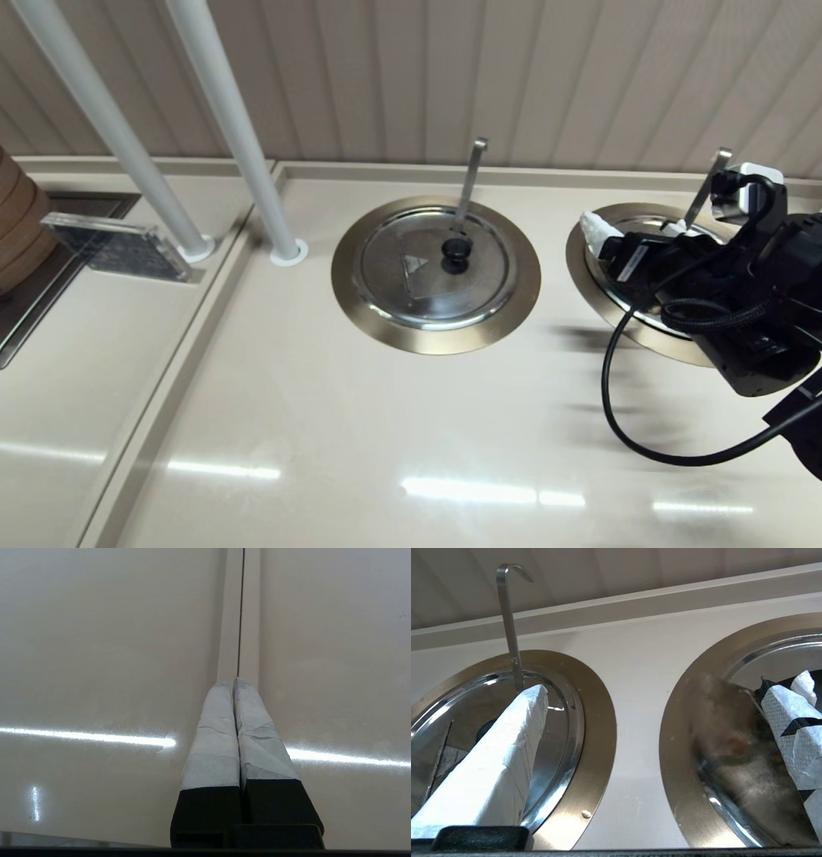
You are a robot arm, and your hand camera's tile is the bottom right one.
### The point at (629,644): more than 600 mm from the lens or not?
no

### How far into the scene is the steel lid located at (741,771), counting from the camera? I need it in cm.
21.1 cm

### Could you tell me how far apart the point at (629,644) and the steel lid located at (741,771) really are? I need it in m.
0.208 m

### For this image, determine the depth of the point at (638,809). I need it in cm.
22.0 cm

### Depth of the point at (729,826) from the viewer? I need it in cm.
18.7 cm

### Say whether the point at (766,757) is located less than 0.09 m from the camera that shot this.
no

